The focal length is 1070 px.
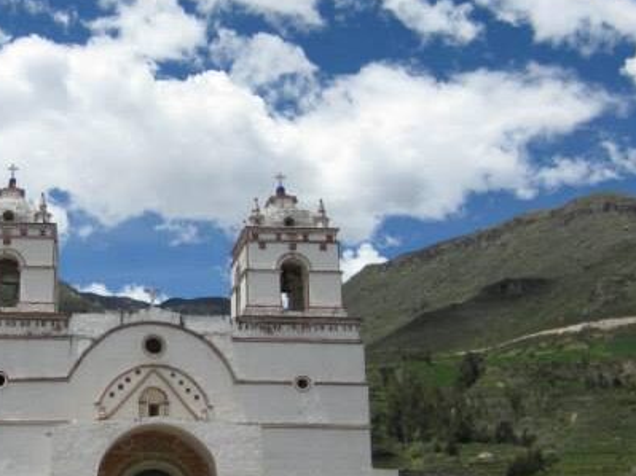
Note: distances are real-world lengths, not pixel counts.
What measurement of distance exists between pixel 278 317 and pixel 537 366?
169 feet

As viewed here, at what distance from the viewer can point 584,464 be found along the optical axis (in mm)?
52922

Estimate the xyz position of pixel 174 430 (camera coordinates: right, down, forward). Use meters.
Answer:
(-3.72, 5.03, 27.51)

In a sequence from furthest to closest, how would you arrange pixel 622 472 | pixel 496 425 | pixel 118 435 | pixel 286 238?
1. pixel 496 425
2. pixel 622 472
3. pixel 286 238
4. pixel 118 435

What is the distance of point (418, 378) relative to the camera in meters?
79.1

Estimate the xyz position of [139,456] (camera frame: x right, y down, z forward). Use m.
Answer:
(-4.73, 5.83, 27.96)

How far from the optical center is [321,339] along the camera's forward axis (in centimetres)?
3044

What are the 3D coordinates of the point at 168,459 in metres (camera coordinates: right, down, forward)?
(-3.98, 5.93, 28.13)

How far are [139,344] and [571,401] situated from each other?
150ft

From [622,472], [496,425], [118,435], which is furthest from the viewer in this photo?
[496,425]

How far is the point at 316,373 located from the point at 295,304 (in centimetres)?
269

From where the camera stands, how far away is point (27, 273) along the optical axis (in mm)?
29626

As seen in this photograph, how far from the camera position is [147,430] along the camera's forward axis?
2774 centimetres

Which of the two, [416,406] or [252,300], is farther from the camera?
[416,406]

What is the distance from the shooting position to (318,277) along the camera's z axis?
3176cm

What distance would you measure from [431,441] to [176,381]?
3457 cm

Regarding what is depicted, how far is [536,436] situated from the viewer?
62.7m

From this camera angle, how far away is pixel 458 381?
77.0 m

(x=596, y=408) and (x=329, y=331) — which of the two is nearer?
(x=329, y=331)

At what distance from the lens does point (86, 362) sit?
1122 inches

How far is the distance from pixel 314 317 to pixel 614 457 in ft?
93.9

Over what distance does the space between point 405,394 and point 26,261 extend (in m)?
42.9
